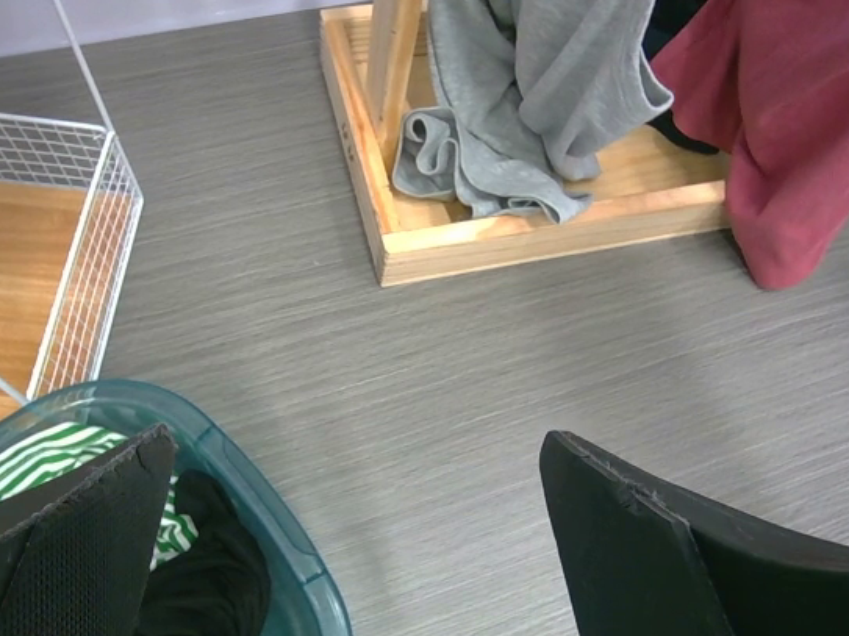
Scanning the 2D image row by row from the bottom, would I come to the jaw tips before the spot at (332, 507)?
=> no
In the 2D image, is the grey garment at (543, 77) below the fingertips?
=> no
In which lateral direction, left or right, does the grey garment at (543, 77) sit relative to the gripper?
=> right
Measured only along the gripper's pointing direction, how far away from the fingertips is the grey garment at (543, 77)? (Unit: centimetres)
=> 30.5 cm
